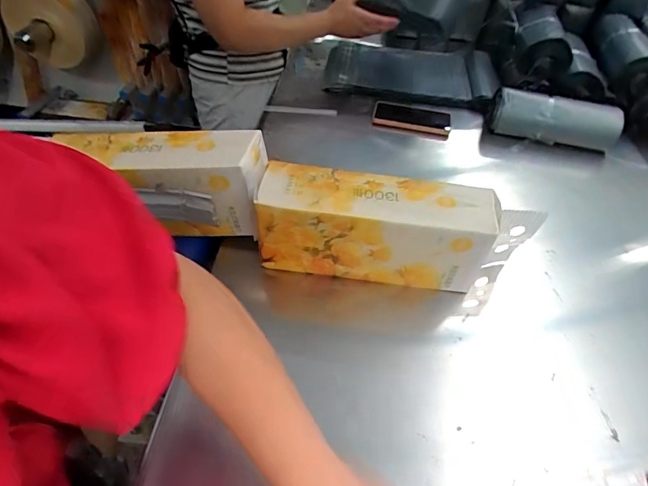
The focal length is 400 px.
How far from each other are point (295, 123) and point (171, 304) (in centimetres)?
65.2

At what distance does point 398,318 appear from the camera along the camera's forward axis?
2.021ft

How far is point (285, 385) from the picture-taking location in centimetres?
32.3

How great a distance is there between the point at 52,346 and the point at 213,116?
85.1cm

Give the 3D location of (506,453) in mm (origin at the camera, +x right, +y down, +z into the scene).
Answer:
(201, 231, 439)

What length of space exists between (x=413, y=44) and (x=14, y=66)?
4.711 feet

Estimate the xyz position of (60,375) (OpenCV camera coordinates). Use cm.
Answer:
(-13.5, 6.8, 20.9)

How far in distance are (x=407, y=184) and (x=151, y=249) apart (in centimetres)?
35.9

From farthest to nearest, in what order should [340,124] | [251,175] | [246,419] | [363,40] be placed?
[363,40] → [340,124] → [251,175] → [246,419]

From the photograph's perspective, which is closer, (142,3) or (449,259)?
(449,259)

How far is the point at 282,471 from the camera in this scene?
29.9 cm

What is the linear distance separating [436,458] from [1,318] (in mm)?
409

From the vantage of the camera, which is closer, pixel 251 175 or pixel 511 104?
pixel 251 175

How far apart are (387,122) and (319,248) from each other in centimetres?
43.0

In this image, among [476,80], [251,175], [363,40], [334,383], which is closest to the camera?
[334,383]

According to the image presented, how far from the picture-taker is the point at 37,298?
189 millimetres

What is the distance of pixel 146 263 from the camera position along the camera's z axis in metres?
0.263

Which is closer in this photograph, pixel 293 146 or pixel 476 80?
pixel 293 146

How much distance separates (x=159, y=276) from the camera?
26.6cm

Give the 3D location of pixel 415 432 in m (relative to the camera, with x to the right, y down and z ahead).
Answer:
(0.100, 0.208, 0.440)

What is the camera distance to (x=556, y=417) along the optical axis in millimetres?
468

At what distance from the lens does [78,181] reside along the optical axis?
9.85 inches

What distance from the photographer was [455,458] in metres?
0.430
